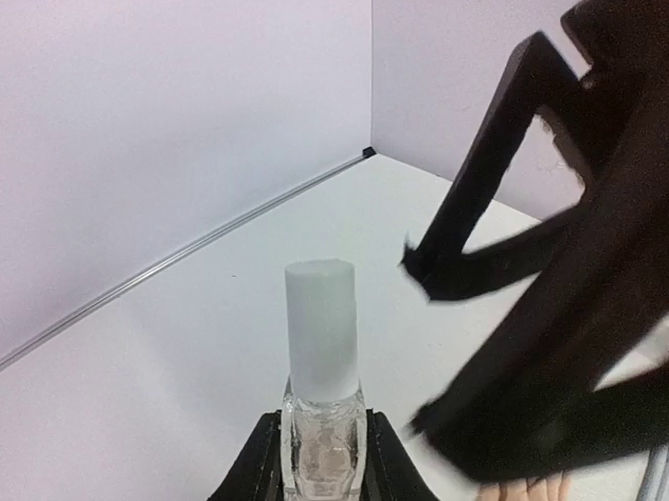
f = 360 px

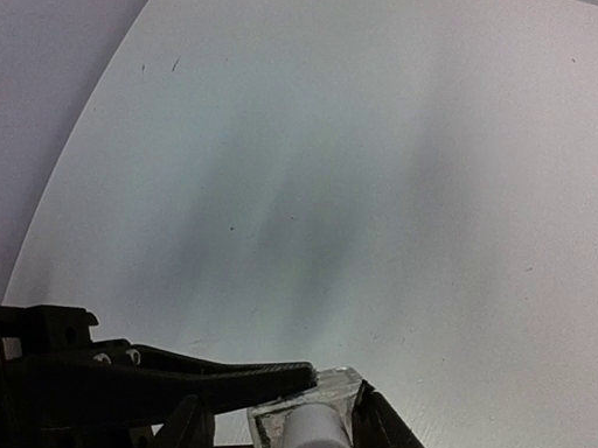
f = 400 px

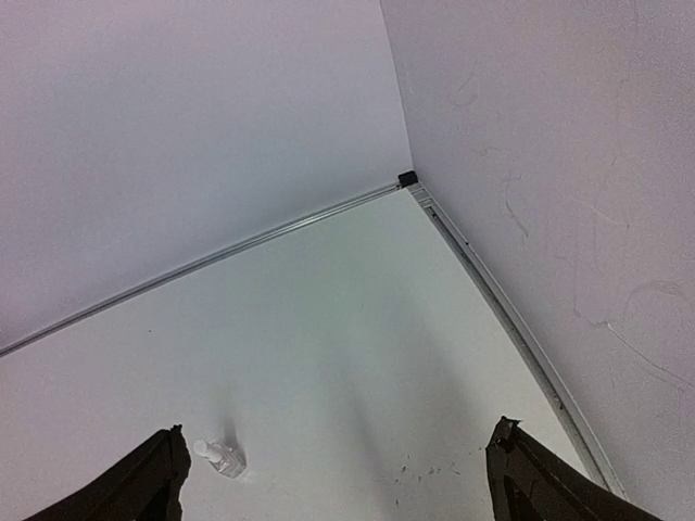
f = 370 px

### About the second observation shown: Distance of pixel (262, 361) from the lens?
350mm or so.

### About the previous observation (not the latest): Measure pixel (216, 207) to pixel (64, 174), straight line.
277mm or so.

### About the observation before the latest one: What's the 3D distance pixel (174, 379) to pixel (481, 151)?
They're about 331mm apart.

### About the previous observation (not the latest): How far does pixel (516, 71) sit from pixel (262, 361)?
Close to 375mm.

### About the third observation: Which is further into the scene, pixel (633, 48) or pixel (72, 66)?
Probably pixel (72, 66).

